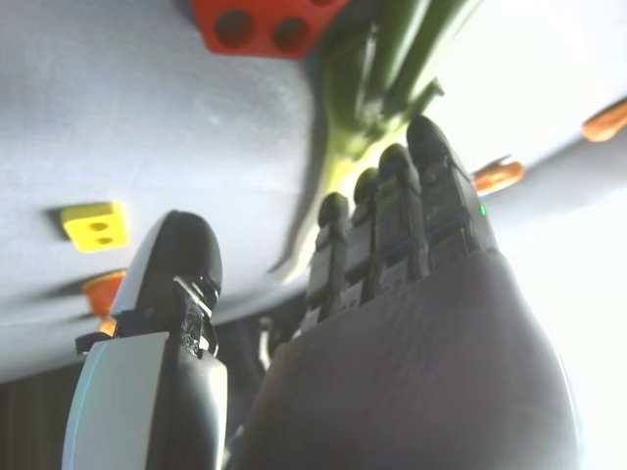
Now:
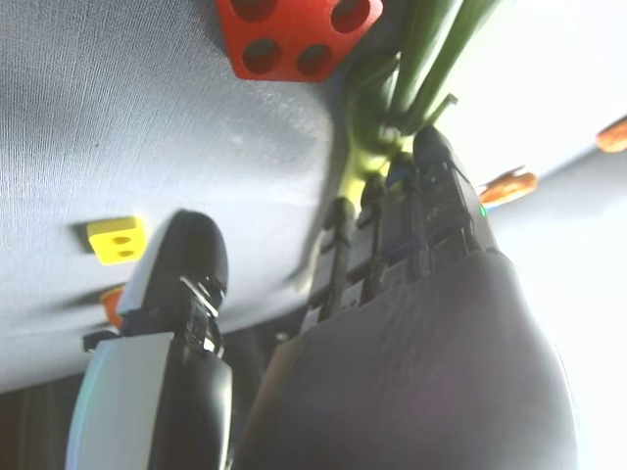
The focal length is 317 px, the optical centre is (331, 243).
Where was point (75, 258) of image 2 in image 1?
[52, 245]
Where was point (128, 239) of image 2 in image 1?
[106, 225]
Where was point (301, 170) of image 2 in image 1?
[283, 155]
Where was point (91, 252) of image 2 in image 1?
[68, 239]
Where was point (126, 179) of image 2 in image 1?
[100, 162]
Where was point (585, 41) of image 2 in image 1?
[569, 25]
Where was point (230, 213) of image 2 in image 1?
[212, 200]
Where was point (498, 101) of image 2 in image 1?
[483, 86]
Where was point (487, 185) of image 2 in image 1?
[474, 174]
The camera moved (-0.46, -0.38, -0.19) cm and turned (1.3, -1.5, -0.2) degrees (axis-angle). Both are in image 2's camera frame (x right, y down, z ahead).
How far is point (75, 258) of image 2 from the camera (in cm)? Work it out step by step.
In image 1: (52, 245)
Lens distortion: small
Without the rotation = (52, 245) rotated by (-1.3, 1.5, 0.2) degrees = (66, 251)
Parallax in x = 66 - 75 = -9 px, too small to triangulate
Estimated depth ≈ 18.7 cm
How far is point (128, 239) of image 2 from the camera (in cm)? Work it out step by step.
In image 1: (106, 225)
Lens distortion: small
Without the rotation = (106, 225) rotated by (-1.3, 1.5, 0.2) degrees = (119, 232)
Parallax in x = 119 - 128 = -9 px, too small to triangulate
Estimated depth ≈ 17.5 cm
